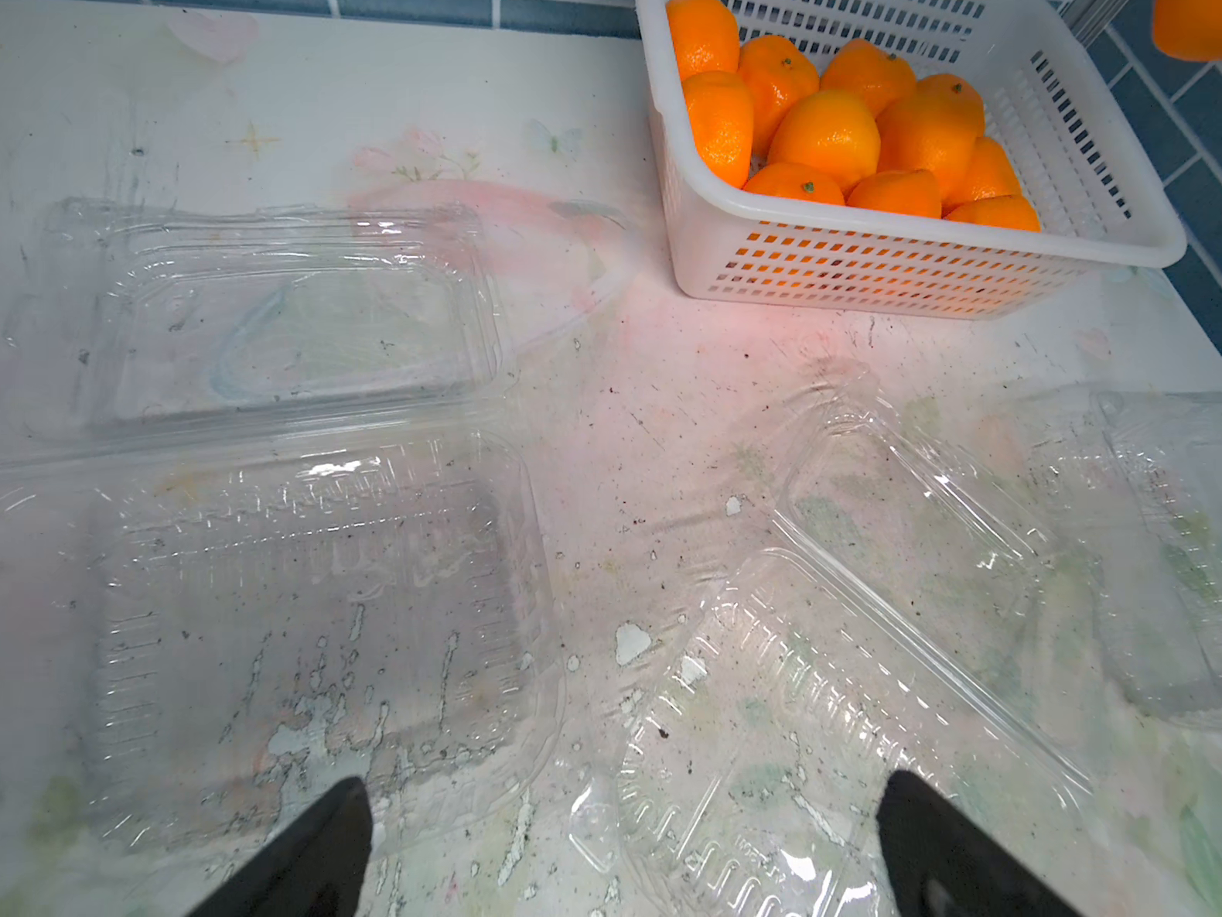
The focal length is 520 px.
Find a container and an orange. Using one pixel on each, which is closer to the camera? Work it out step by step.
Container: pixel (258, 480), depth ≈ 25.9 cm
Orange: pixel (825, 138), depth ≈ 33.4 cm
Comparison: 25.9 < 33.4
Closer to the camera: container
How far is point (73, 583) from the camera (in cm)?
22.8
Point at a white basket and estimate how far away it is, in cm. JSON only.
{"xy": [774, 251], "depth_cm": 29.9}
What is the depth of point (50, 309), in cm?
26.5
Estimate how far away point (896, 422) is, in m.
0.36
